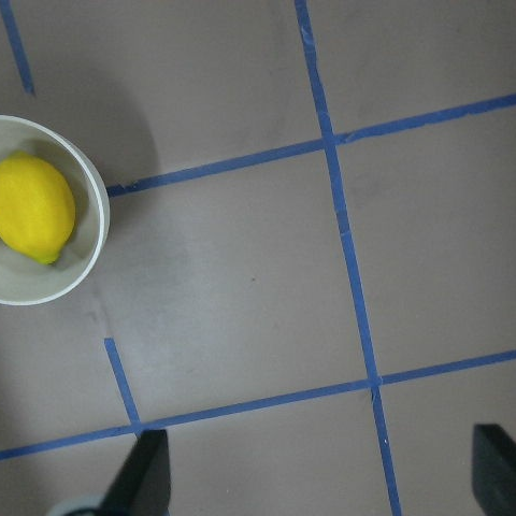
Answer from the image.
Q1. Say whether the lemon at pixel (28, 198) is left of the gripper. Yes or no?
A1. Yes

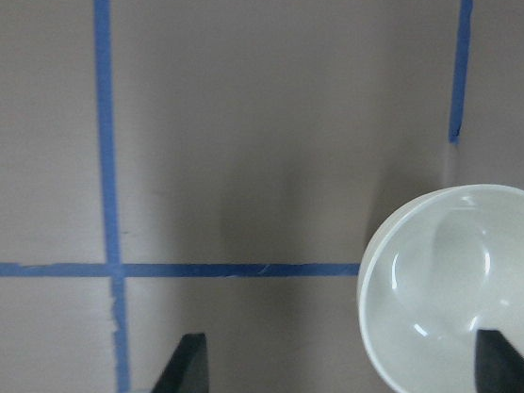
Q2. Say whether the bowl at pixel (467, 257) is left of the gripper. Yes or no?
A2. No

